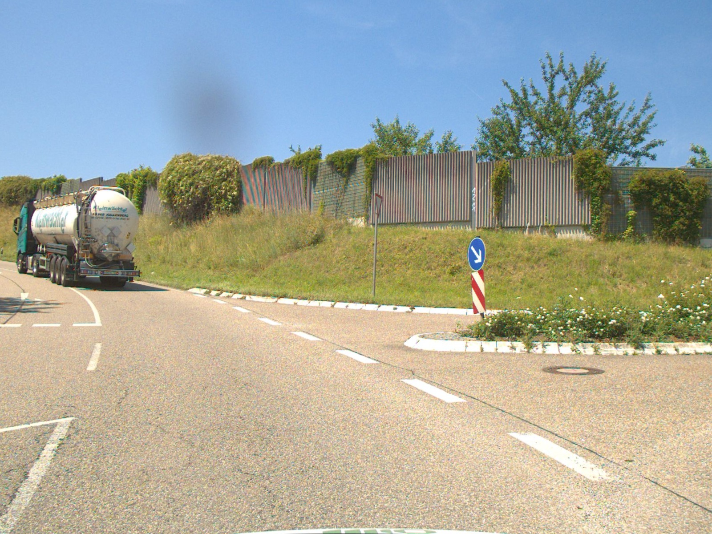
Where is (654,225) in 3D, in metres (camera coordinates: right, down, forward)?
(11.61, -1.55, 28.17)

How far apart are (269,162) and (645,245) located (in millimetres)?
21568

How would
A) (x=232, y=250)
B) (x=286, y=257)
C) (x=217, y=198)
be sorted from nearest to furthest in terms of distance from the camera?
(x=286, y=257) < (x=232, y=250) < (x=217, y=198)

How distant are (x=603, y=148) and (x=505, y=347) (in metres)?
23.8

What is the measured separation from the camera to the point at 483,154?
35444 mm

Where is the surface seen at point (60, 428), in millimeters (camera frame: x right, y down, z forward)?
(-2682, 1398, 6478)

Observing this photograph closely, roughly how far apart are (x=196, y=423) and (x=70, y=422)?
1184 mm

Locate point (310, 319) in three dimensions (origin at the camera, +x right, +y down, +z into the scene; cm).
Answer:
(-108, 118, 1696)

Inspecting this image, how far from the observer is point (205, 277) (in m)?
32.7

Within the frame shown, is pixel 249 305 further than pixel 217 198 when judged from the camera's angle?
No

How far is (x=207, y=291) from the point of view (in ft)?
87.3

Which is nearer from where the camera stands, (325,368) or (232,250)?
(325,368)

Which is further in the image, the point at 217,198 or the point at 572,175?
the point at 217,198

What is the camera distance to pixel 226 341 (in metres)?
12.9

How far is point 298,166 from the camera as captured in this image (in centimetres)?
3829

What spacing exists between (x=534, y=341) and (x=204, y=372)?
5573 mm

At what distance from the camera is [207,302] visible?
2128cm

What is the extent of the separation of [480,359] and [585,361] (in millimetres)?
1548

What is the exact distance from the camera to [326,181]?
36.2 metres

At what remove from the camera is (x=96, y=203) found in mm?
27034

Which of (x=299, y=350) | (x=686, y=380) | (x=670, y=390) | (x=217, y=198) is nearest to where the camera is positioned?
(x=670, y=390)

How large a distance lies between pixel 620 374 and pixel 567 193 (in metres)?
20.3

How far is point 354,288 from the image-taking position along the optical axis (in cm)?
2549
